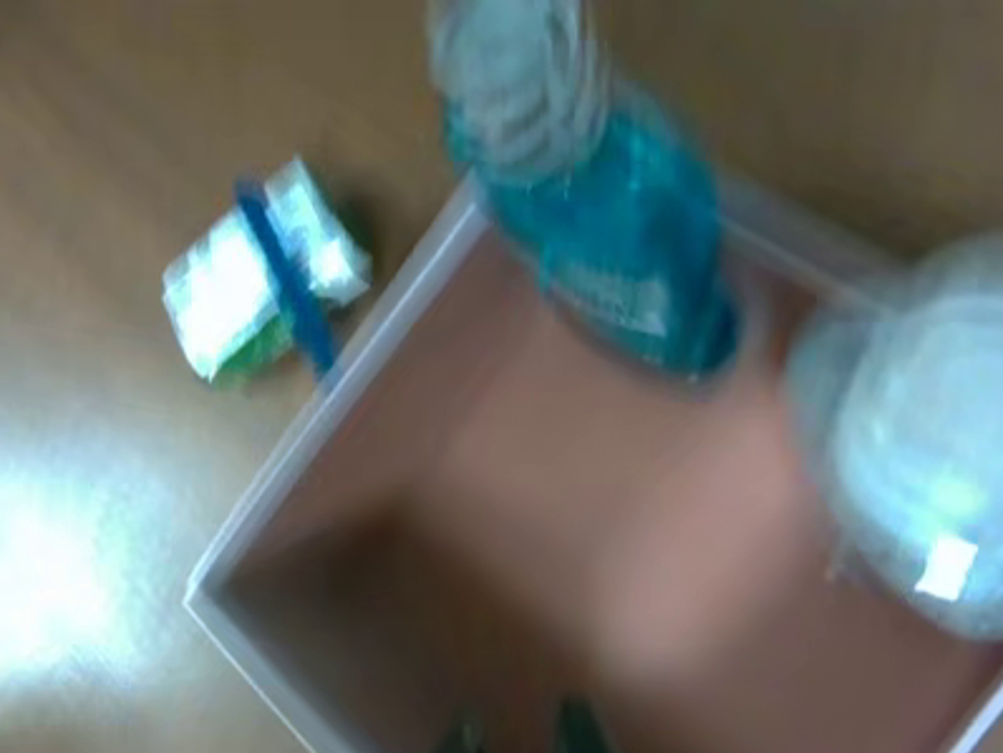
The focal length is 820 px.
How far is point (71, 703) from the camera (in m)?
0.384
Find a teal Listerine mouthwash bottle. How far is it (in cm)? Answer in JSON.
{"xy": [575, 152], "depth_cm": 17.6}
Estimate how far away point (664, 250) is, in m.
0.196
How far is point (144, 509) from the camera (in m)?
0.392
